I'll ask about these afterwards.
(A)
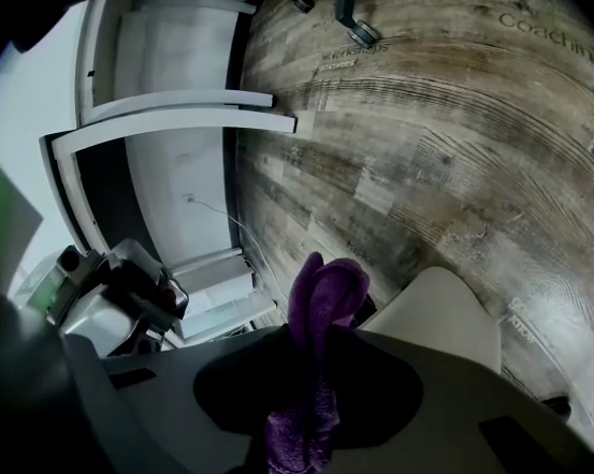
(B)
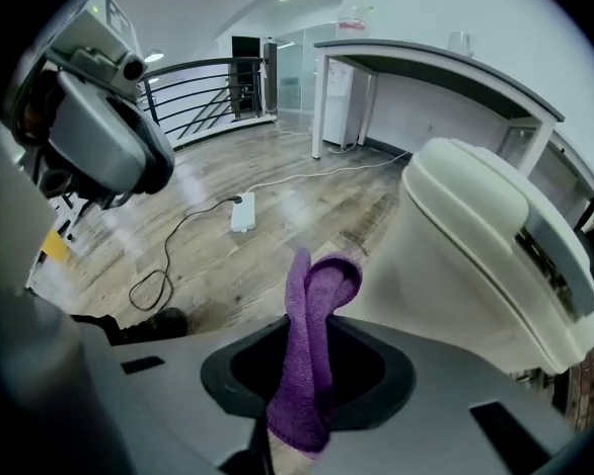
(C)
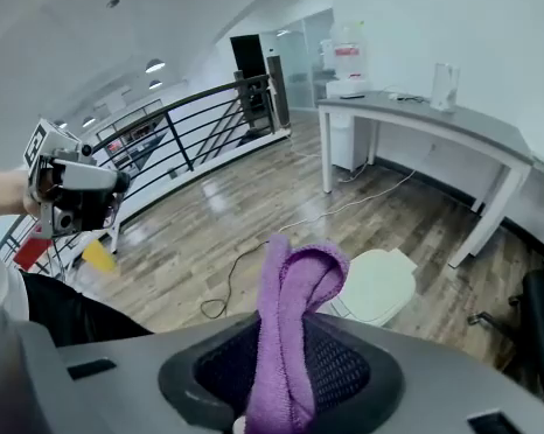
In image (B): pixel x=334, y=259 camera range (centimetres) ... 11.2
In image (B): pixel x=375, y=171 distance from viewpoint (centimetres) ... 93.6
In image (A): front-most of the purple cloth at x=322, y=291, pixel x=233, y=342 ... pixel x=233, y=342
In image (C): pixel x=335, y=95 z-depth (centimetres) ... 132.4
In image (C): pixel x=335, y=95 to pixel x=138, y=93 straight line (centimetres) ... 571.0
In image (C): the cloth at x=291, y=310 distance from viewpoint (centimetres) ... 9.4
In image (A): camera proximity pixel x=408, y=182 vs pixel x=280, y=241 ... pixel x=408, y=182
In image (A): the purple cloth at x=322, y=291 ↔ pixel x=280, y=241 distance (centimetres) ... 70.5
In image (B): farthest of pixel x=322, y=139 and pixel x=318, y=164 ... pixel x=322, y=139
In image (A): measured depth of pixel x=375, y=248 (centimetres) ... 37.2
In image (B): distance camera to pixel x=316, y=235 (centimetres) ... 55.2
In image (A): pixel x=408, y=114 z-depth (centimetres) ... 23.1
